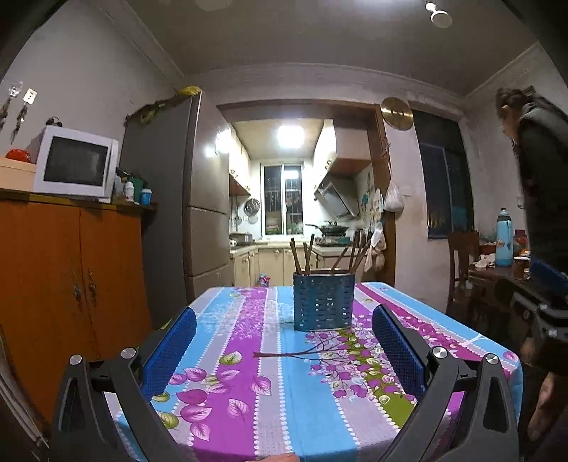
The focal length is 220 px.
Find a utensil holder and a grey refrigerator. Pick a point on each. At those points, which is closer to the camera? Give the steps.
Utensil holder: pixel (322, 295), depth ≈ 49.0 cm
Grey refrigerator: pixel (172, 151), depth ≈ 101.9 cm
Comparison: 49.0 < 101.9
Closer: utensil holder
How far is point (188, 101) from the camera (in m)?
0.999
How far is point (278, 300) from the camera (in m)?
0.740
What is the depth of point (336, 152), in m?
1.922
